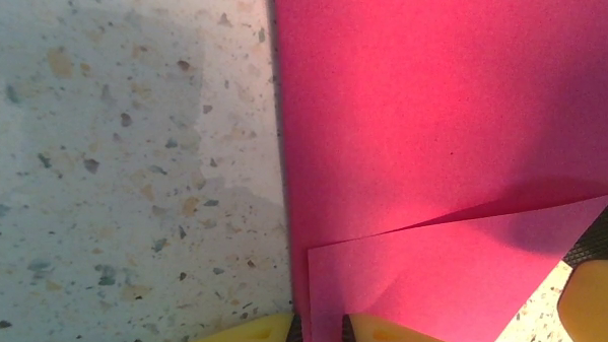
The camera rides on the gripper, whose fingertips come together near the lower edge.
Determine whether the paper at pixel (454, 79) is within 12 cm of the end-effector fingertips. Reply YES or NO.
YES
